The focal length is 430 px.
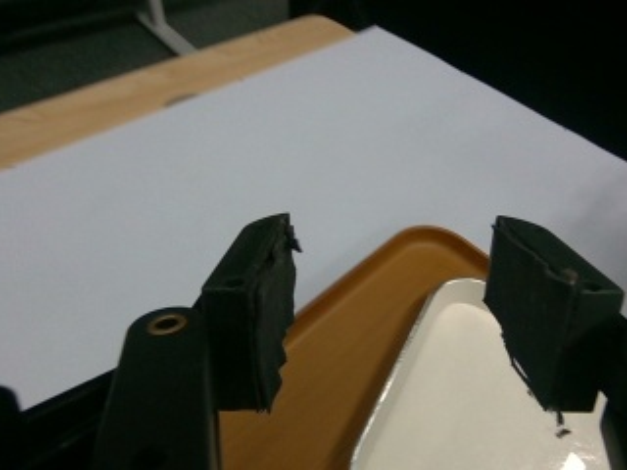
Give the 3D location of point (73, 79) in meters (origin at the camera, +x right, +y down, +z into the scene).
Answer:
(-0.743, -0.486, 1.391)

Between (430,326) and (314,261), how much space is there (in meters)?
0.085

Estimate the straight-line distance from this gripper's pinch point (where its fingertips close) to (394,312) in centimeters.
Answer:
15.5

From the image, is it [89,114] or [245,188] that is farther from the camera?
[89,114]

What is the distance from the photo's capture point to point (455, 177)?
34.7cm

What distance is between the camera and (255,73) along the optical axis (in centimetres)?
45.0

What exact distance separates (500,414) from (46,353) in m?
0.245

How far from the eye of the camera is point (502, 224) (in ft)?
0.309

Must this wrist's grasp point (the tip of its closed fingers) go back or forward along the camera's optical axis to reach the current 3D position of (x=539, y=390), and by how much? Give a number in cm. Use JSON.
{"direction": "back", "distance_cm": 3.3}

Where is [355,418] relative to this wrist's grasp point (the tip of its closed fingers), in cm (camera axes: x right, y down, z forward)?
(0.2, 8.7, 10.6)

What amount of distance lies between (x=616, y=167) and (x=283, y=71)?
1.092 ft

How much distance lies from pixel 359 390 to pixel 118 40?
168.2cm

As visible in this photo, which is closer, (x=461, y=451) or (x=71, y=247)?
(x=461, y=451)

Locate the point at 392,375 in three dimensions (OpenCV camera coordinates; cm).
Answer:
(4.3, 7.5, 22.5)

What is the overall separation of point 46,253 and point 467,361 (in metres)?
0.264

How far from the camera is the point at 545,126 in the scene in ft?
1.326

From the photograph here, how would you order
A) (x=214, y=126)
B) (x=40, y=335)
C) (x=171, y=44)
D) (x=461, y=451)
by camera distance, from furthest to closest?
(x=171, y=44), (x=214, y=126), (x=40, y=335), (x=461, y=451)

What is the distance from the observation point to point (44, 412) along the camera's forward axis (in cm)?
6.5

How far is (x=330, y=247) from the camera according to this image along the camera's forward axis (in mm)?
292

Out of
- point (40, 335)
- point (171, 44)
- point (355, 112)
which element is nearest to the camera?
point (40, 335)

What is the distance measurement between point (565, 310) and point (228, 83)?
41.9cm

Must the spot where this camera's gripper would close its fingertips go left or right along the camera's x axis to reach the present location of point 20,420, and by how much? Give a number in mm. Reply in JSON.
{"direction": "left", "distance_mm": 61}

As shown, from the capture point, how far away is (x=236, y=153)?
345 millimetres

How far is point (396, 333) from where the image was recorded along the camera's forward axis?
250 millimetres

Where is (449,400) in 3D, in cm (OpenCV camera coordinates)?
(7.5, 9.1, 22.6)

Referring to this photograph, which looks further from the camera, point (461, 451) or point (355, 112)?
point (355, 112)

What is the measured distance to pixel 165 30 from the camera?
156.2cm
